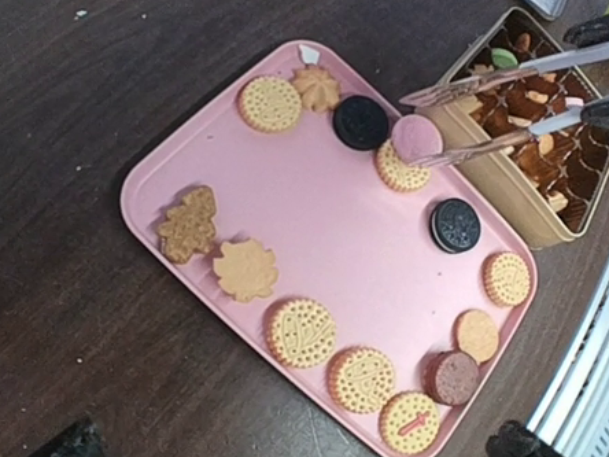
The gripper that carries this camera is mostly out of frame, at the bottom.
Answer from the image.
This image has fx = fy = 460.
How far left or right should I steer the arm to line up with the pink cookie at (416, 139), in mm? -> right 96
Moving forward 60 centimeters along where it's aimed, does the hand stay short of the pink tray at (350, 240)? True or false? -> False.
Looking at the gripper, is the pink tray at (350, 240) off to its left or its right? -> right
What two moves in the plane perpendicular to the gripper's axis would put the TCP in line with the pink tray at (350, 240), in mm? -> right 39; down 73
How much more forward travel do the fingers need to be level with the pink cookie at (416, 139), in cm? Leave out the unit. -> 29.3
